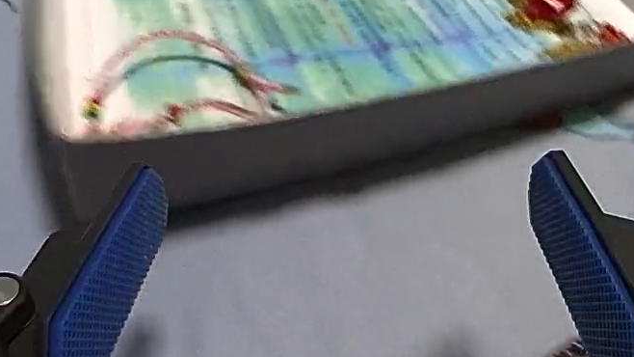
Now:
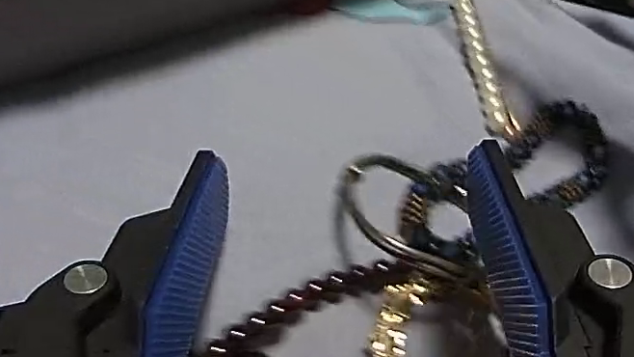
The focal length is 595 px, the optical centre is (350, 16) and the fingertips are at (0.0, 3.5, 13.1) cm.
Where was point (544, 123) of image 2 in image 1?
out of view
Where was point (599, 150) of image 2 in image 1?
out of view
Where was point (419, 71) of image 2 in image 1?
[632, 182]
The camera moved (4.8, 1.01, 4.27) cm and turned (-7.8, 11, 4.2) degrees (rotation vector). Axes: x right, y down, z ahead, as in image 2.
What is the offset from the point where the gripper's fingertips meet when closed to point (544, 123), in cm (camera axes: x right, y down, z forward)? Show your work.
Match in image 1: out of view, so can't triangulate
Estimated depth ≈ 17.1 cm
Right of the camera ≈ 5.9 cm
Down from the camera ≈ 3.2 cm
Offset = (right, down, depth) - fingertips = (5.9, 3.2, 17.1) - (0.0, 3.5, 13.1) = (5.9, -0.3, 4.0) cm
Would closing now pinch that exact spot? no
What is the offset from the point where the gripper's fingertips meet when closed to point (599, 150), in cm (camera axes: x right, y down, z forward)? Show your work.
Match in image 1: out of view, so can't triangulate
Estimated depth ≈ 16.5 cm
Right of the camera ≈ 7.5 cm
Down from the camera ≈ 4.0 cm
Offset = (right, down, depth) - fingertips = (7.5, 4.0, 16.5) - (0.0, 3.5, 13.1) = (7.5, 0.5, 3.4) cm
Would closing now pinch that exact spot? no
